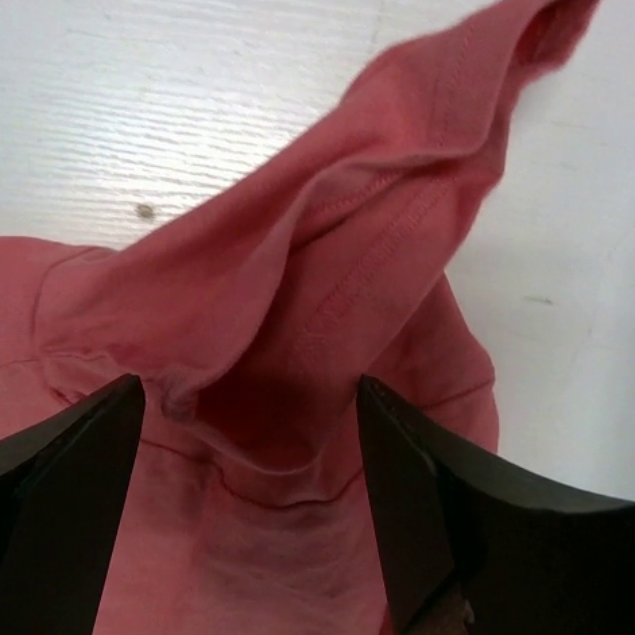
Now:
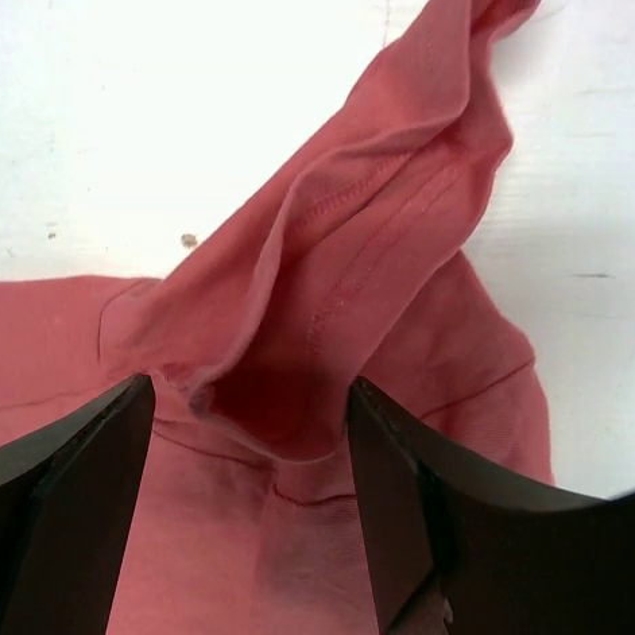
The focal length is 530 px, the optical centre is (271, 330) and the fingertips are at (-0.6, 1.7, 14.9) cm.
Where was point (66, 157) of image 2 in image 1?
[16, 99]
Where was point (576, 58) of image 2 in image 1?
[554, 89]
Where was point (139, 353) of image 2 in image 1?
[82, 328]
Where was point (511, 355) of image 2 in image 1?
[472, 372]
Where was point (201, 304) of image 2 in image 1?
[161, 283]
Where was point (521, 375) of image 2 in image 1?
[479, 393]
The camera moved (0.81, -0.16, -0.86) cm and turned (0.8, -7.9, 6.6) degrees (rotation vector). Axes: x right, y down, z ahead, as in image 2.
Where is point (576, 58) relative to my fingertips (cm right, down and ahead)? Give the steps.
Match in image 1: (554, 89)
Lens distortion: small
Corrected for the turn = (554, 89) rotated by (-0.8, 7.9, -6.6) degrees = (620, 40)
Shift in x = 620 - 576 = 44 px
Pixels from centre = 620 - 271 = 349 px
Depth = (focal length * move right - pixels from centre * move ahead) / shift = (530 * 0.81 - 349 * (-0.86)) / 44 = (429.3 - (-300.14)) / 44 = 729.44 / 44 = 16.6 cm
Right of the camera: about 9.7 cm
Down from the camera: about -8.6 cm
From the fingertips = (right, down, depth) - fingertips = (9.7, -8.6, 16.6) - (-0.6, 1.7, 14.9) = (10.3, -10.3, 1.7) cm
Between the fingers? no
